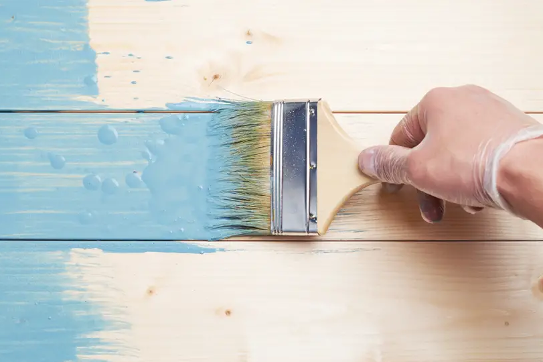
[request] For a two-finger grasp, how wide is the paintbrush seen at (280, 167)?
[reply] That'd be about 0.101 metres.
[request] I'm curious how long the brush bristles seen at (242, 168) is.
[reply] I'd put the brush bristles seen at (242, 168) at 0.102 metres.
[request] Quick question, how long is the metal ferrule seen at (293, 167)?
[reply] 0.100 metres or so.
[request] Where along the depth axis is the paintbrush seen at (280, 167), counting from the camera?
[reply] The depth is 0.569 metres.
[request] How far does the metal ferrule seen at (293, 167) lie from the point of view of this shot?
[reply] Depth: 0.567 metres.
